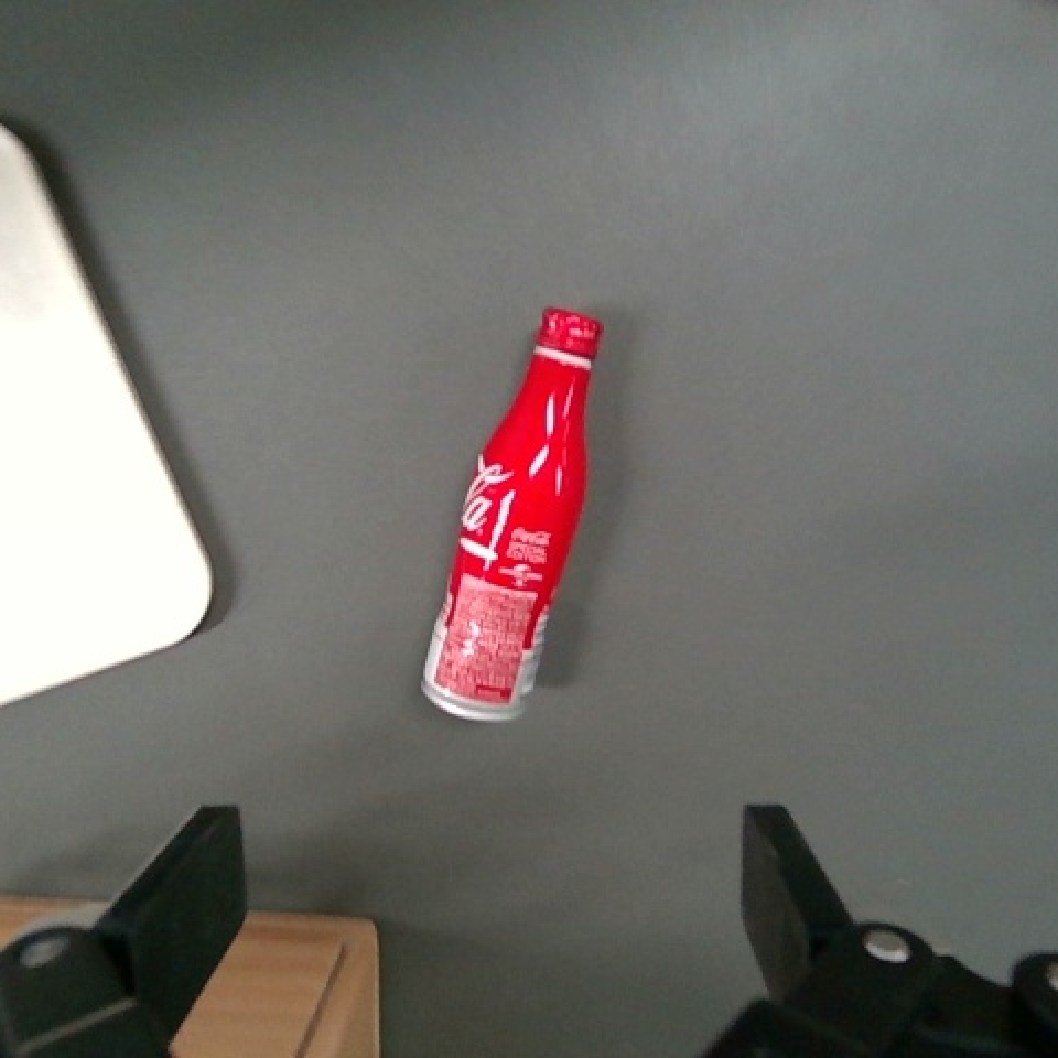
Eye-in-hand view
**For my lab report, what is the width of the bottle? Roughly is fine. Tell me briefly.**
Probably around 0.05 metres.

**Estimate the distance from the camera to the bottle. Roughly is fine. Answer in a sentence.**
It's roughly 0.37 metres from the lens.

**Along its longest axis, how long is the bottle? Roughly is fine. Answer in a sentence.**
It's 0.19 metres long.

